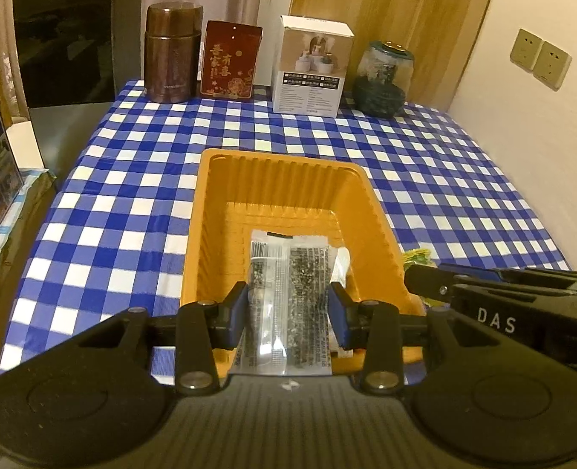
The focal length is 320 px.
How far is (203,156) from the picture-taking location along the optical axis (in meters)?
0.365

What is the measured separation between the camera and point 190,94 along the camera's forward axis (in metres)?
0.580

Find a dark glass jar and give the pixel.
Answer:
[383, 78]

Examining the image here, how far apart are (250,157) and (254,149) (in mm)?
133

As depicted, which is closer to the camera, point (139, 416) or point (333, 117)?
point (139, 416)

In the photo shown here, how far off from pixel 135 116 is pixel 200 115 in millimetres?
127

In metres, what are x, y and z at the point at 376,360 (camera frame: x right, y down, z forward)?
(0.021, 0.030, 0.070)

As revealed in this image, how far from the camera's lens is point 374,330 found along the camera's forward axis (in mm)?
84

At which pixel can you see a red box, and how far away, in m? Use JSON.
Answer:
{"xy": [229, 61], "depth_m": 0.541}

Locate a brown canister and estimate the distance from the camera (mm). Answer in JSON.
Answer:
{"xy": [174, 53], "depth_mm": 498}

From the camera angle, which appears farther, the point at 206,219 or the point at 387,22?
the point at 387,22

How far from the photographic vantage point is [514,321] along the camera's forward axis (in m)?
0.104

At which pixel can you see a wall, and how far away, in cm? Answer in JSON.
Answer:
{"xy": [554, 111], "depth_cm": 45.3}

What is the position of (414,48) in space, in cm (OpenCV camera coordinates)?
(32.0, -46.0, 65.4)

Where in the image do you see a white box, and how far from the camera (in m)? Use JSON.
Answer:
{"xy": [310, 65], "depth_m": 0.537}

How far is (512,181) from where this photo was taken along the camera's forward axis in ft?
1.977

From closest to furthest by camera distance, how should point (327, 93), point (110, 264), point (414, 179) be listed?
point (110, 264) → point (414, 179) → point (327, 93)

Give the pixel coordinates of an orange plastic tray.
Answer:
[212,214]

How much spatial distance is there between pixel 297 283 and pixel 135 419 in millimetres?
111

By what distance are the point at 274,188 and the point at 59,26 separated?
71.8 cm

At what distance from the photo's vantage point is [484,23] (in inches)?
23.11

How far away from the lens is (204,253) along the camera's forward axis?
289mm

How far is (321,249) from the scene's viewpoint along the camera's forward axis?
6.56 inches
